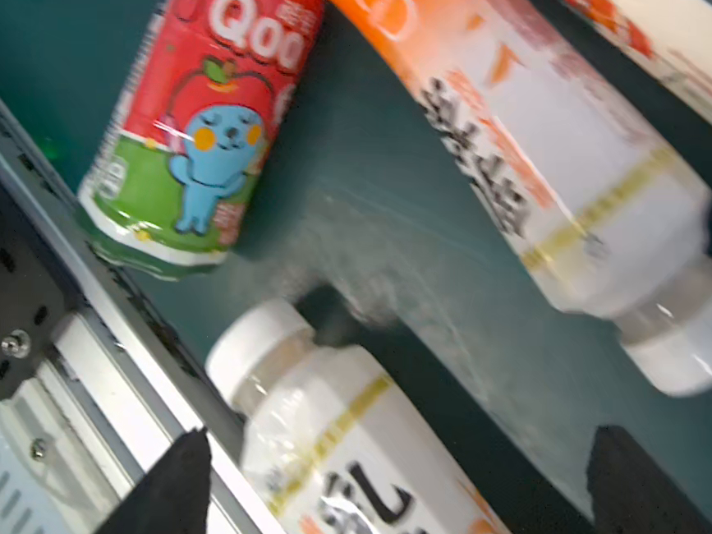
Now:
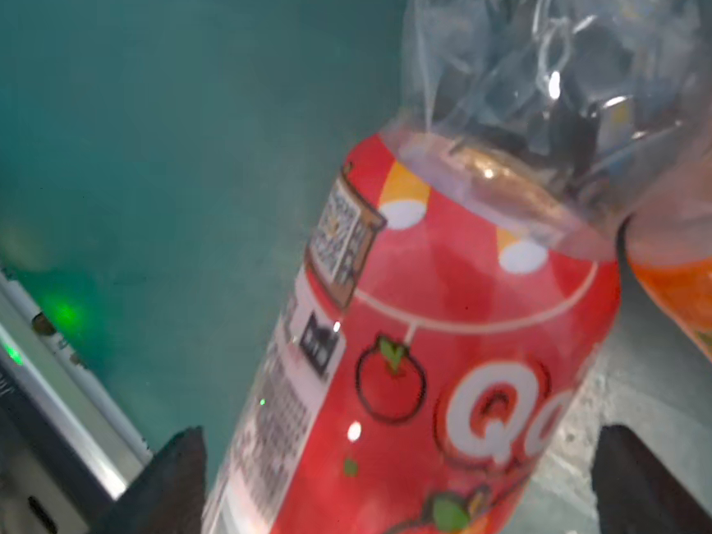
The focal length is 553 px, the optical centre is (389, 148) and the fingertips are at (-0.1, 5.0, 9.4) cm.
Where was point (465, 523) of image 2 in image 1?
[224, 80]
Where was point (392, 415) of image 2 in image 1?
[187, 17]
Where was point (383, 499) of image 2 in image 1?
[181, 59]
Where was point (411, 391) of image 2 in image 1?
[195, 4]
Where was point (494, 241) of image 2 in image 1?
out of view
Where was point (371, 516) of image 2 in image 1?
[175, 70]
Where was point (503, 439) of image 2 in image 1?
[239, 32]
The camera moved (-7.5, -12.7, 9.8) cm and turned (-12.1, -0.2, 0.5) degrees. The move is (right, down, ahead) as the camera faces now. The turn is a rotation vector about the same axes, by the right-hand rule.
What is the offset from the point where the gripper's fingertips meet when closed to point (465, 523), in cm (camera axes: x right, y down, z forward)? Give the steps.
Same point in image 1: (224, 80)
Lens distortion: small
Corrected for the turn = (224, 80) rotated by (12.1, 0.2, -0.5) degrees = (217, -42)
Parallax in y = -42 - 523 = -565 px
Pixels from centre = -42 - 148 = -190 px
Depth = (focal length * move down - pixels from centre * move ahead) / parallax = (553 * (-12.7) - (-190) * 9.8) / (-565) = (-7023.1 - (-1862)) / (-565) = -5161.1 / (-565) = 9.1 cm
Right of the camera: about 1.2 cm
Down from the camera: about 5.8 cm
From the fingertips = (right, down, depth) - fingertips = (1.2, 5.8, 9.1) - (-0.1, 5.0, 9.4) = (1.3, 0.8, -0.3) cm
Would closing now pinch that exact spot? yes
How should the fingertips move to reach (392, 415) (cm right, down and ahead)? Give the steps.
Same point in image 1: (187, 17)
Lens distortion: small
Corrected for the turn = (187, 17) rotated by (12.1, 0.2, -0.5) degrees = (172, -113)
Parallax in y = -113 - 415 = -528 px
Pixels from centre = -113 - 148 = -261 px
Depth = (focal length * move down - pixels from centre * move ahead) / parallax = (553 * (-12.7) - (-261) * 9.8) / (-528) = (-7023.1 - (-2557.8)) / (-528) = -4465.3 / (-528) = 8.5 cm
Right of the camera: about 0.1 cm
Down from the camera: about 3.8 cm
From the fingertips = (right, down, depth) - fingertips = (0.1, 3.8, 8.5) - (-0.1, 5.0, 9.4) = (0.2, -1.2, -0.9) cm
Would closing now pinch that exact spot? maybe
